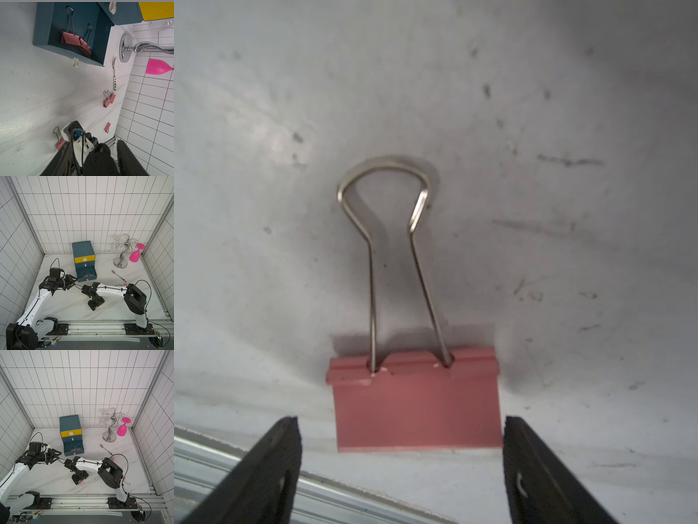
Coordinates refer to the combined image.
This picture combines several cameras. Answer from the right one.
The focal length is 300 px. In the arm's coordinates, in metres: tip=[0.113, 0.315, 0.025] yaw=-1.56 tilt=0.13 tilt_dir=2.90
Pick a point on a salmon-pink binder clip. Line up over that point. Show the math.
Salmon-pink binder clip: pixel (417, 402)
Spot straight below the gripper: (404, 434)
Gap right in the picture ≈ 0.004 m
Gap up in the picture ≈ 0.011 m
Picture right, in the arm's axes = (cos(yaw), sin(yaw)) = (cos(-1.56), sin(-1.56)) = (0.011, -1.000)
Picture up, in the arm's axes = (-sin(yaw), cos(yaw)) = (1.000, 0.011)
Move = gap right × picture right + gap up × picture up = 0.004 × (0.011, -1.000) + 0.011 × (1.000, 0.011) = (0.011, -0.004) m
Goal = tip + move = (0.113, 0.315) + (0.011, -0.004) = (0.124, 0.311) m
Length of the move = √(0.011² + (-0.004)²) = 0.012 m
Lined up to begin with (within 0.02 m)? 0.012 < 0.02, so yes
